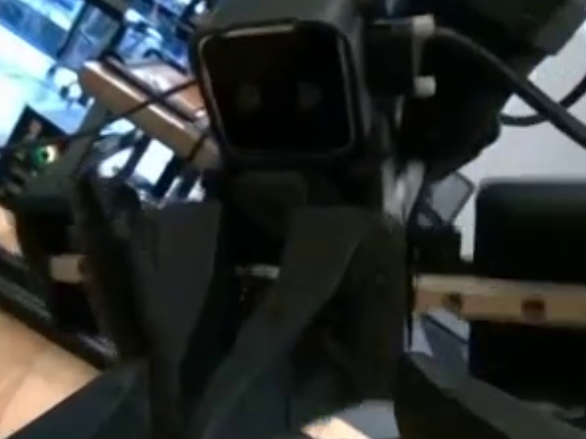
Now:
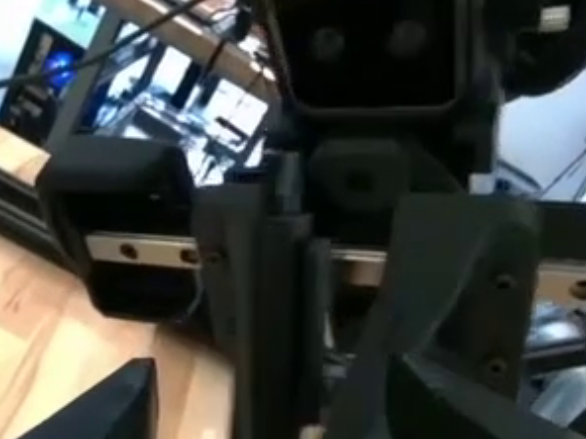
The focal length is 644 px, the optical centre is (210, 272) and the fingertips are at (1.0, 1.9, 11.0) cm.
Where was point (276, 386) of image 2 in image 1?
[198, 364]
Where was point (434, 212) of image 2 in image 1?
[319, 218]
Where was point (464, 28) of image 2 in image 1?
[349, 87]
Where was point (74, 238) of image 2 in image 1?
[40, 259]
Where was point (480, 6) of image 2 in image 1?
[361, 71]
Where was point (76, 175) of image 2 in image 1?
[44, 198]
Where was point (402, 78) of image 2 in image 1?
[309, 127]
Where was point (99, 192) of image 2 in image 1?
[61, 213]
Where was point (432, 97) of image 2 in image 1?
[331, 143]
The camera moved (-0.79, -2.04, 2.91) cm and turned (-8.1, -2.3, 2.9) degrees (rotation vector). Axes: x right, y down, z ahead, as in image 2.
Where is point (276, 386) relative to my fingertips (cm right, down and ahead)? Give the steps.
In image 1: (198, 364)
Lens distortion: small
With the camera's turn undone = (198, 364) rotated by (8.1, 2.3, -2.9) degrees = (226, 272)
Disparity in y = 272 − 386 = -114 px
Pixels from centre = 272 − 272 = 0 px
Depth = (focal length × move down − pixels from centre × move ahead) ÷ disparity = (644 × (-2.04) − 0 × 2.91) ÷ (-114) = (-1313.76 − 0) ÷ (-114) = -1313.76 ÷ (-114) = 11.5 cm
Right of the camera = (x − centre x) × depth ÷ focal length = (276 − 210) × 11.5 ÷ 644 = 1.2 cm
Down from the camera = (y − centre y) × depth ÷ focal length = (386 − 272) × 11.5 ÷ 644 = 2.0 cm
Offset = (right, down, depth) − fingertips = (1.2, 2.0, 11.5) − (1.0, 1.9, 11.0) = (0.2, 0.1, 0.5) cm
Is that point where the fingertips would close? yes
